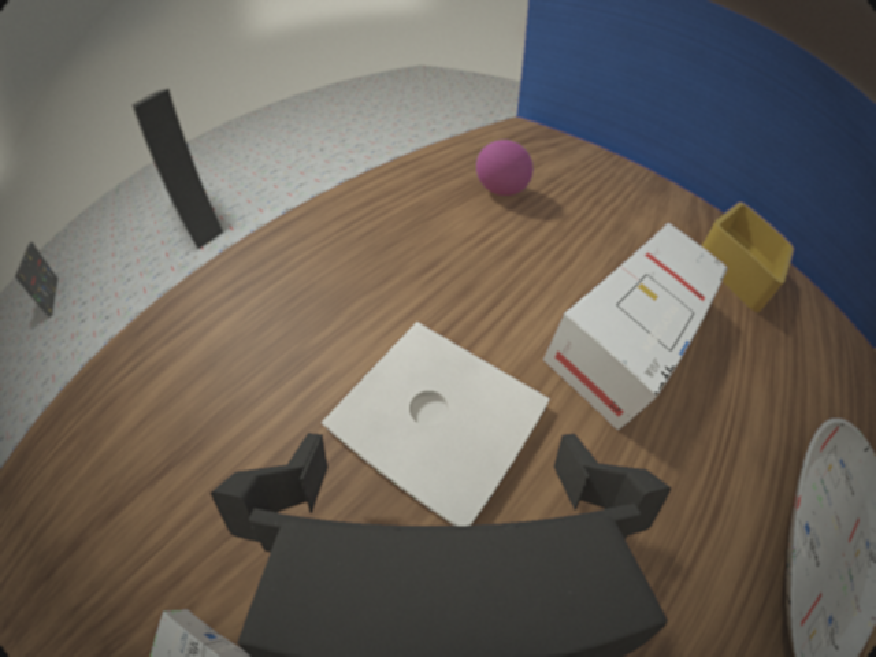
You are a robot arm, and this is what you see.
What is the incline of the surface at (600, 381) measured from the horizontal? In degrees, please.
~90 deg.

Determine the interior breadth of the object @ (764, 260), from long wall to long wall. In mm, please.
~84 millimeters.

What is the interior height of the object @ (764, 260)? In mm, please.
~39 millimeters.

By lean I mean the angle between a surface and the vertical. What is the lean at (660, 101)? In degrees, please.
~0 deg.

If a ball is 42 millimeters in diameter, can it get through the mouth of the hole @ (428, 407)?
Nope.

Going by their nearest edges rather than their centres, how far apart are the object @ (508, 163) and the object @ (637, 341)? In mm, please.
~129 millimeters.

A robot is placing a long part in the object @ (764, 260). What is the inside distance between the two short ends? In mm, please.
~140 millimeters.

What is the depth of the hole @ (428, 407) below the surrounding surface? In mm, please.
~6 millimeters.

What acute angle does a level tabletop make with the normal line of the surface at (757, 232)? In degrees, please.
~0 deg.

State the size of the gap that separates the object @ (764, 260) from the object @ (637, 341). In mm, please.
~65 millimeters.

